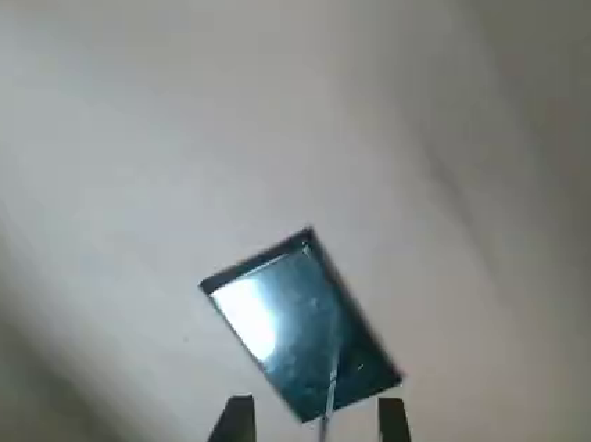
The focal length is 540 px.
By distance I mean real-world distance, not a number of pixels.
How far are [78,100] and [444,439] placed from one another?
1.773ft

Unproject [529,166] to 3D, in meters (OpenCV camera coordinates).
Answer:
(0.220, -0.051, 0.488)

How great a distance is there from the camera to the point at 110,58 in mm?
503

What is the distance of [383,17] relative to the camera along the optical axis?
1.504ft

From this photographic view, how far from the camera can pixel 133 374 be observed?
0.634 metres

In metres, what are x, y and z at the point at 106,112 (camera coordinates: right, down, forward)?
(-0.176, -0.101, 0.523)

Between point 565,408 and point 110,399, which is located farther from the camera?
point 110,399

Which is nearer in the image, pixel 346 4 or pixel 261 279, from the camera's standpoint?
pixel 346 4

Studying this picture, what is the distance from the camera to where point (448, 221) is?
518 mm

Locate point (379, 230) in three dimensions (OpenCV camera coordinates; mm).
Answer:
(84, 10, 532)

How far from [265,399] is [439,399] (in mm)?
200

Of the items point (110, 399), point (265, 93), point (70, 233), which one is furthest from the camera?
point (110, 399)

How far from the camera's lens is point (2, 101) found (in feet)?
1.746

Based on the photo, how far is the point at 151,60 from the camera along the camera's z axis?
49.9 cm

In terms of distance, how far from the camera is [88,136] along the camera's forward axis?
53.4 centimetres

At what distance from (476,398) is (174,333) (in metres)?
0.349

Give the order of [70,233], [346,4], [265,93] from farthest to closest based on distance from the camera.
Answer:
[70,233]
[265,93]
[346,4]

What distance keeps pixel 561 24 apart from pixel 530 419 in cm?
43.1

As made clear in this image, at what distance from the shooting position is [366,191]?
1.699 ft

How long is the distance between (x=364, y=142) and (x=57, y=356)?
0.429 metres

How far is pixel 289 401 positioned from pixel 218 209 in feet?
0.768

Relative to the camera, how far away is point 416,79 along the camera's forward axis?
1.553 ft

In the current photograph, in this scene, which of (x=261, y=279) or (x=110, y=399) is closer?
(x=261, y=279)
